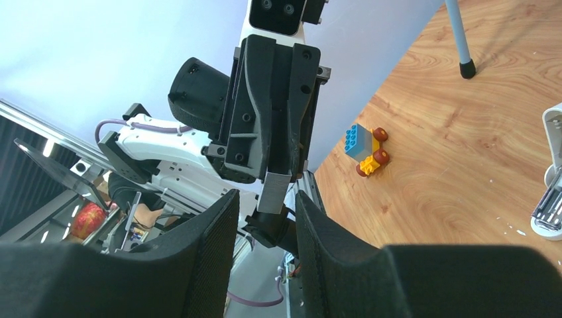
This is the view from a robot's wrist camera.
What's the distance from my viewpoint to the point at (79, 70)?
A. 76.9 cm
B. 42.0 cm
A
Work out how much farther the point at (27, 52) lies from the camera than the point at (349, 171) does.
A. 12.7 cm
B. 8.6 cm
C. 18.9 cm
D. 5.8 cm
A
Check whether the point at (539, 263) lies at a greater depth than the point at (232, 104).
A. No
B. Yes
A
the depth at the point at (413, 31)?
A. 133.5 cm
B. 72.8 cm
B
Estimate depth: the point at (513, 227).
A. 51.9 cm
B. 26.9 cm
B
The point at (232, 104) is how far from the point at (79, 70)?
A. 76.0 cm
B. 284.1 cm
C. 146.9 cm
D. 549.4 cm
A
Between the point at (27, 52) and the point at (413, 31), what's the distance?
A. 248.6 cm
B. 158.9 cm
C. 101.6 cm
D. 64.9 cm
C
